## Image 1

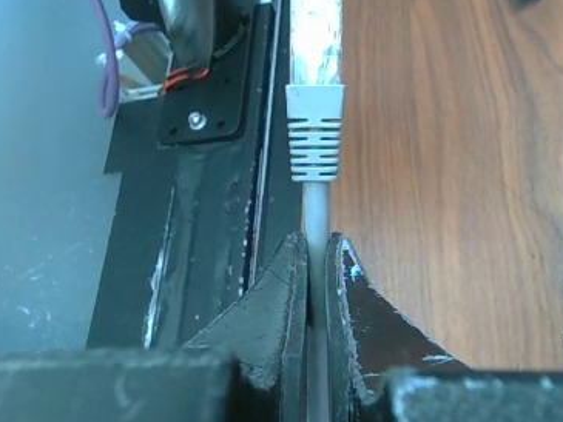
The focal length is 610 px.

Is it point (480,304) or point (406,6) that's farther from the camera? point (406,6)
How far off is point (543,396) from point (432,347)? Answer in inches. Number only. 2
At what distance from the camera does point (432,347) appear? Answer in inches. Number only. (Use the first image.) 3
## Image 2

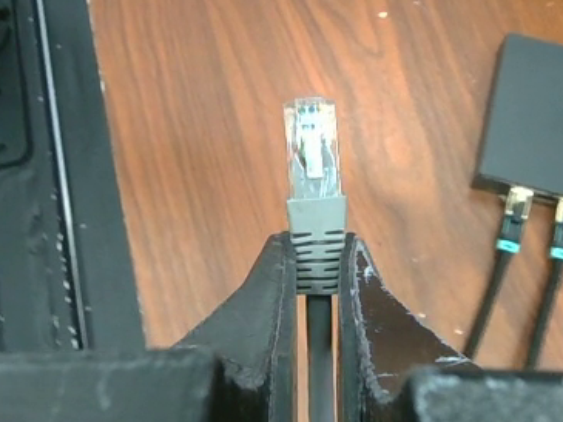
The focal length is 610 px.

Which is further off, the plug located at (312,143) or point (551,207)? point (551,207)
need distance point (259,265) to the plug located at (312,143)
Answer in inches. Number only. 1
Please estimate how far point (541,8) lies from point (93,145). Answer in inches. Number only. 12
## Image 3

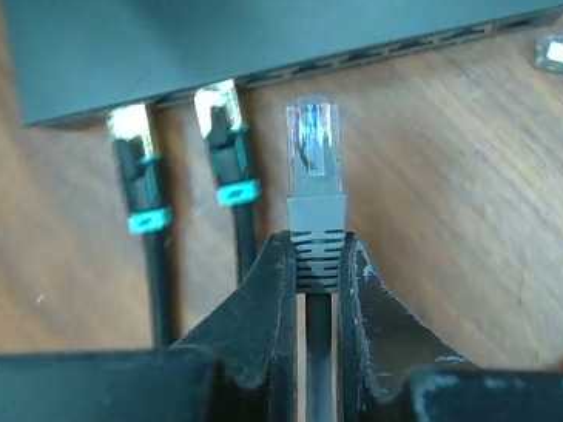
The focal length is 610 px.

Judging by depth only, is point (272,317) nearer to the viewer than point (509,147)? yes
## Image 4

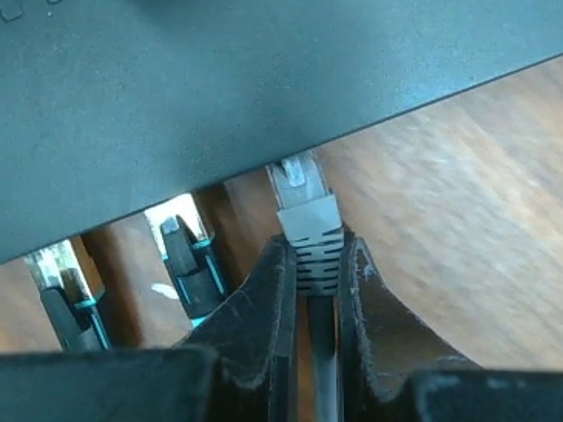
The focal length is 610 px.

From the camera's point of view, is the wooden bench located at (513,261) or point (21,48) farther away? wooden bench located at (513,261)
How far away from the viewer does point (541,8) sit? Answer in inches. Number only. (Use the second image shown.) 16
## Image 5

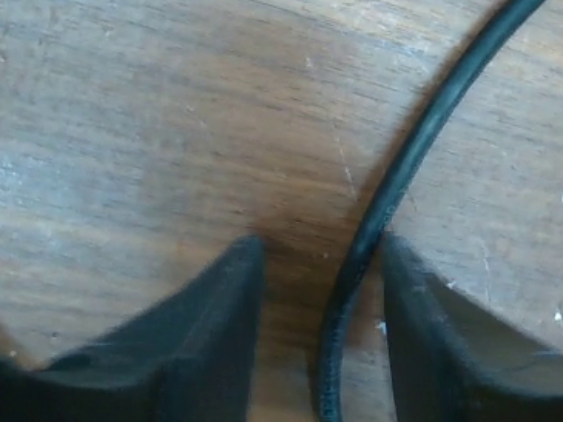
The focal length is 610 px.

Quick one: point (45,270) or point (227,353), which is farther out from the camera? point (45,270)
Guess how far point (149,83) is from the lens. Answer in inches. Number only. 6
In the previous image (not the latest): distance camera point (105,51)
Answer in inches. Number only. 5
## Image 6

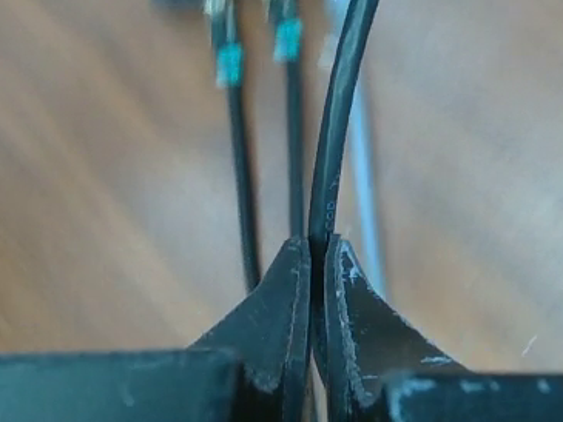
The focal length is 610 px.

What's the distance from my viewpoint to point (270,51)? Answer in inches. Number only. 11
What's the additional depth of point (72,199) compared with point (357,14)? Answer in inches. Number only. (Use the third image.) 2
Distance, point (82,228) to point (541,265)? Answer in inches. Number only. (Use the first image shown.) 13
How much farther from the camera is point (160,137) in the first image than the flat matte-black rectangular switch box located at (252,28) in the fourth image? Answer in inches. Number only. 14
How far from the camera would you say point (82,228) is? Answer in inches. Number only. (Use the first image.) 18
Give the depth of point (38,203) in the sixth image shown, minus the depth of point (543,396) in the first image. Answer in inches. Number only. 11
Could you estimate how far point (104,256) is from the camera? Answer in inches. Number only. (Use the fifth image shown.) 6
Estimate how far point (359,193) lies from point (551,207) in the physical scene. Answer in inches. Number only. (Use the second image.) 5
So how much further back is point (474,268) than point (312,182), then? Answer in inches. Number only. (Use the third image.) 2
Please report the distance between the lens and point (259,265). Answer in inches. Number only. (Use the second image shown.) 5
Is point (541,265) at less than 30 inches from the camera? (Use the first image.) yes
